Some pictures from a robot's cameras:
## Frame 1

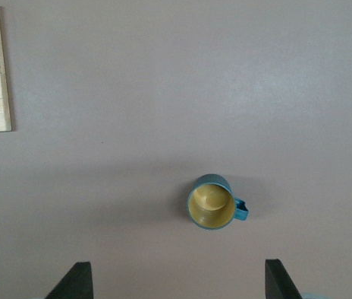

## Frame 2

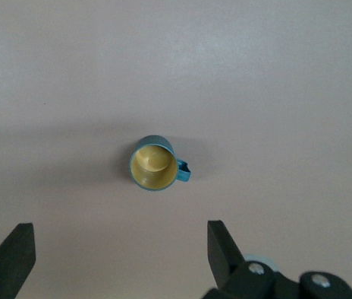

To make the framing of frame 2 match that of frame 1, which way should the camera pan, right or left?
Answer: Left
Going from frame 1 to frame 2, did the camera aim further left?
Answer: No
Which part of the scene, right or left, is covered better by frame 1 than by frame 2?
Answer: Left
